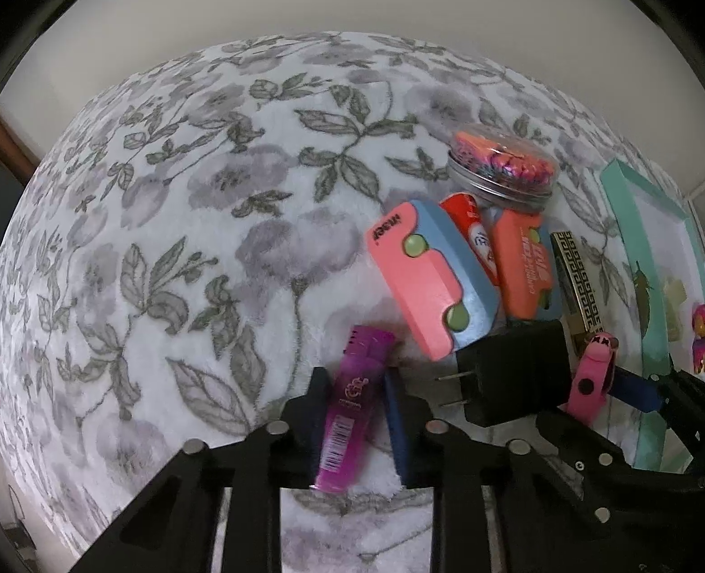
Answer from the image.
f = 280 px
Work out how far the flowered blanket near 174,265 is from the black plug adapter near 516,373. (in millimetres) Digits only. 187
Pick the nearer of the flowered blanket near 174,265 and the spot at 547,317. spot at 547,317
Compute the depth of the black plug adapter near 516,373 in camera coordinates. (in millimetres) Digits only. 97
What depth would a depth sensor at the camera report for the spot at 410,95? (in millimetres) Digits only. 185
Find the real distance, not the image one, between the spot at 219,144 and the spot at 410,95. (in millimetres) Digits only. 155
Between the spot at 416,136 and the spot at 309,259, what's closest to the camera? spot at 309,259
